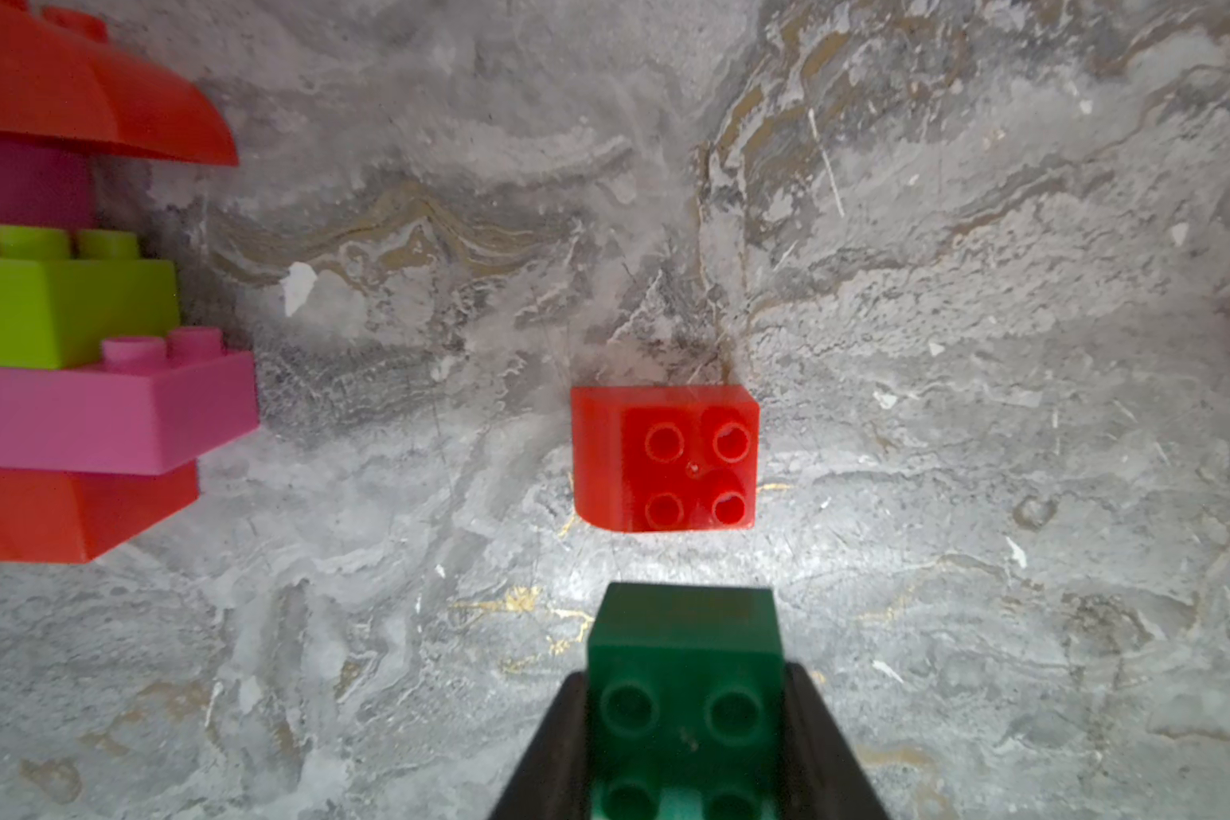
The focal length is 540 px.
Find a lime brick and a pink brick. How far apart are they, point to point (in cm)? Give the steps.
Lime brick: at (57, 290), depth ≈ 10.1 cm
Pink brick: at (137, 412), depth ≈ 10.6 cm
Gap across the image ≈ 2.5 cm
Depth gap = 10.6 − 10.1 = 0.5 cm
Straight-line distance = √(gap across the image² + depth gap²) = √(2.5² + 0.5²) = 2.5 cm
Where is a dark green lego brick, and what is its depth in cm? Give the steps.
Location: (684, 648)
Edge pixels: (589, 706), (780, 714)
Apparent span = √((780 − 589)² + (714 − 706)²) = 191 px
True span ≈ 2.9 cm
Distance = focal length × true span / apparent span = 540 × 2.9 / 191 = 8.2 cm
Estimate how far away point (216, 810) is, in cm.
16.1
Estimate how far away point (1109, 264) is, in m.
0.152
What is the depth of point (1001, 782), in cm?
19.1
